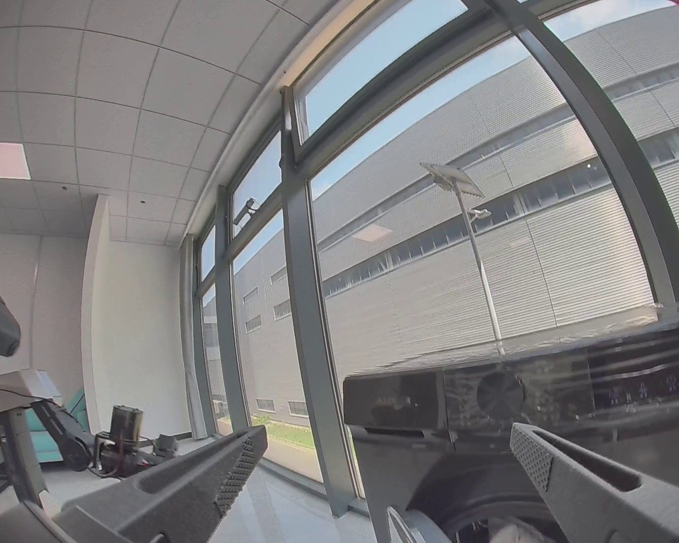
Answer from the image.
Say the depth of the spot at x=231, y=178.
roughly 2.96 m
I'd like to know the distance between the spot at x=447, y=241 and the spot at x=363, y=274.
roughly 0.46 m
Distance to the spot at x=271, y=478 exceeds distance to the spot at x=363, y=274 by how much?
roughly 0.43 m
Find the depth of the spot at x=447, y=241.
roughly 0.95 m
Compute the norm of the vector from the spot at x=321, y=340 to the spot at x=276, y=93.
roughly 2.02 m
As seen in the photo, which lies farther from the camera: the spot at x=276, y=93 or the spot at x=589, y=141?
the spot at x=276, y=93
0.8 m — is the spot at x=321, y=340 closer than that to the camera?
no
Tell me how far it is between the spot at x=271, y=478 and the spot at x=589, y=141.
roughly 2.71 m
